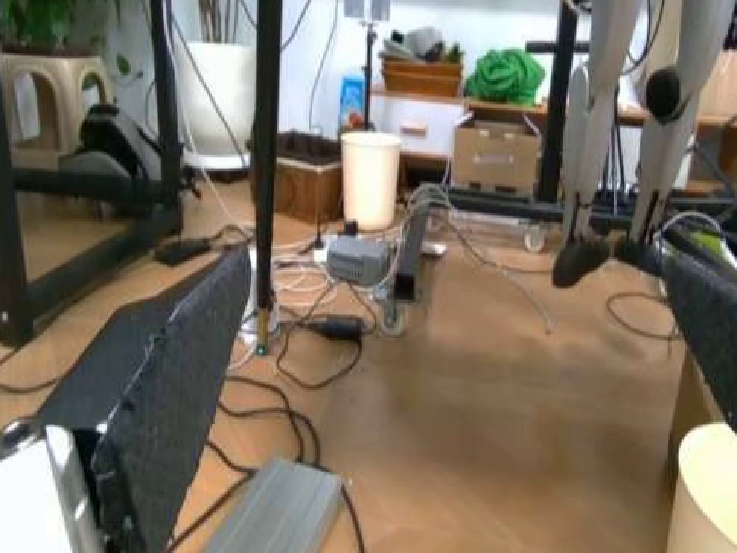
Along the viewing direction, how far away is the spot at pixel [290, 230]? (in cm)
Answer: 194.7 centimeters
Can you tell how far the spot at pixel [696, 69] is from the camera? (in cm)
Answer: 104.4 centimeters
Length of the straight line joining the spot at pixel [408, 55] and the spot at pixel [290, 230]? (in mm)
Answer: 884 millimeters
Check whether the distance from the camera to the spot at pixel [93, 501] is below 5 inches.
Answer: yes
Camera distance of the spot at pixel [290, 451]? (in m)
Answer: 0.954 meters
